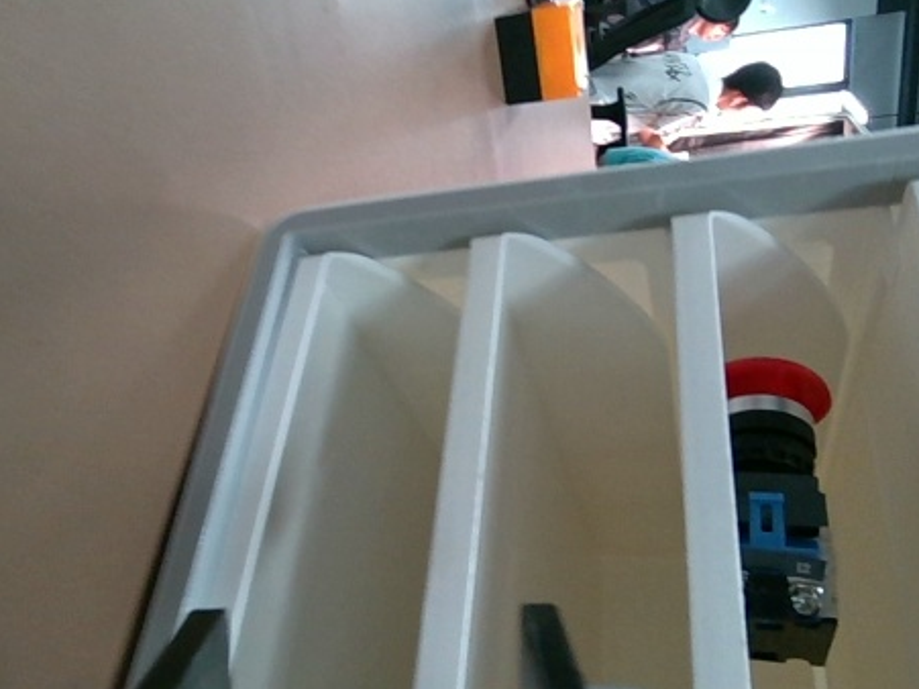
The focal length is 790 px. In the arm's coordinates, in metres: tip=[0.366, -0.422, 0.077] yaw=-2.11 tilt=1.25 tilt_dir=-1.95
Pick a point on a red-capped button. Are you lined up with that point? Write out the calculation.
Red-capped button: at (783, 500)
Going straight down, the gripper lands at: (53, 613)
Offset right in the image ≈ 0.066 m
Offset up in the image ≈ 0.023 m
Image right, in the arm's axes = (cos(yaw), sin(yaw)) = (cos(-2.11), sin(-2.11)) = (-0.513, -0.858)
Image up, in the arm's axes = (-sin(yaw), cos(yaw)) = (0.858, -0.513)
Move = offset right × image right + offset up × image up = 0.066 × (-0.513, -0.858) + 0.023 × (0.858, -0.513) = (-0.014, -0.068) m
Goal = tip + move = (0.366, -0.422) + (-0.014, -0.068) = (0.352, -0.490) m
Length of the move = √((-0.014)² + (-0.068)²) = 0.069 m
Lined up (within 0.02 m)? 0.069 ≥ 0.02, so no
